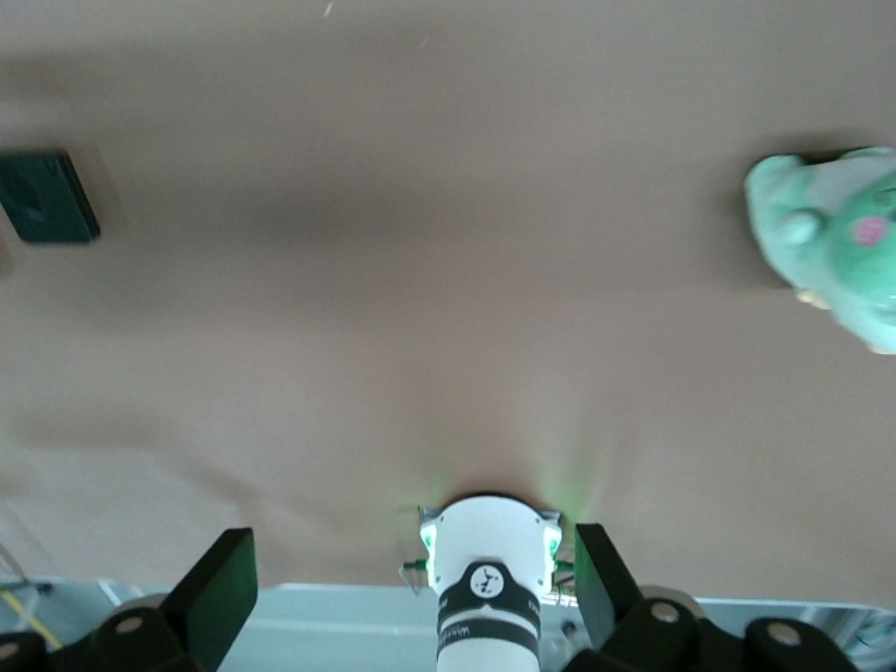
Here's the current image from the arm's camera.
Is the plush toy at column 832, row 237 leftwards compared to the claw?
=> no
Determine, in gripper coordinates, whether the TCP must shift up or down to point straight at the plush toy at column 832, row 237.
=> up
